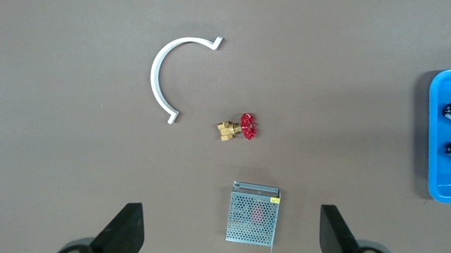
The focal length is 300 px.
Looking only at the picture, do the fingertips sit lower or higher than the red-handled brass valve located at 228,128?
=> Lower.
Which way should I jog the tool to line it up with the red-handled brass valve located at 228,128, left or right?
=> Left.
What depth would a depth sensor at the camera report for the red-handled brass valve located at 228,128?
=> Approx. 59.7 cm.
